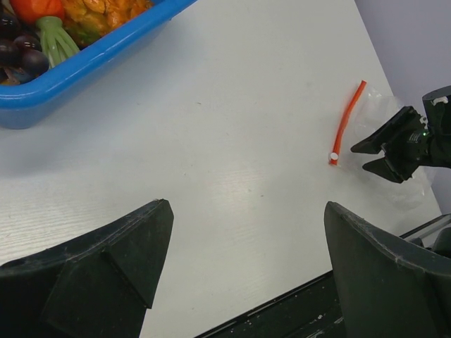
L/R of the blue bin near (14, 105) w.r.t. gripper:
Left.
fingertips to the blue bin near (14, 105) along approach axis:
9 cm.
